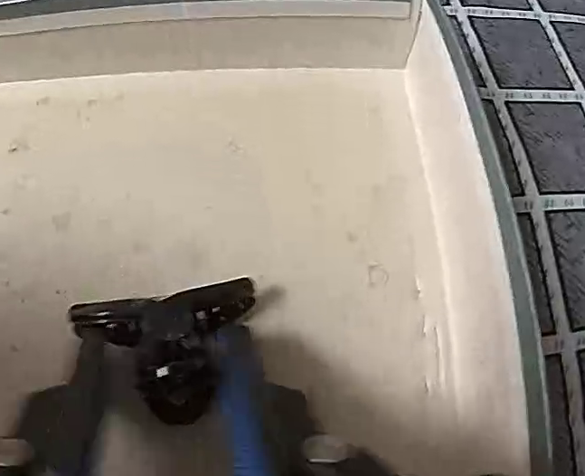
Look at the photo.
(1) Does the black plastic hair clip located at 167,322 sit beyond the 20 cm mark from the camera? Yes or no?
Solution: no
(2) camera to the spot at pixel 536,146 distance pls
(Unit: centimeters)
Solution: The spot at pixel 536,146 sits about 17.3 cm away.
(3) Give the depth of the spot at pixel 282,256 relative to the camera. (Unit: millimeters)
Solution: It's roughly 147 mm from the lens.
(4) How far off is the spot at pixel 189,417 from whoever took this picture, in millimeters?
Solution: Estimated at 123 mm.
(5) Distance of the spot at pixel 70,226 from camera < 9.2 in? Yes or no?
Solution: yes
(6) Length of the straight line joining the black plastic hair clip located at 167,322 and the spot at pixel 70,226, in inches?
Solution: approx 1.8 in
